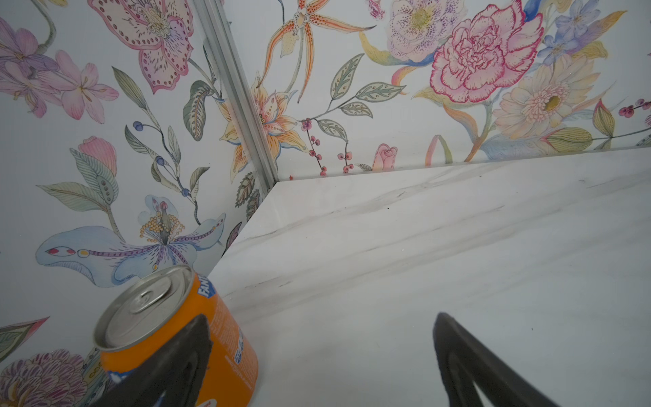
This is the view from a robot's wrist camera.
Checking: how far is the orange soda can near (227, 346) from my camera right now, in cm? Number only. 15.9
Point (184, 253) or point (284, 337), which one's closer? point (284, 337)
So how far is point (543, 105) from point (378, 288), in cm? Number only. 42.3
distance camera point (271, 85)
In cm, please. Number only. 47.4
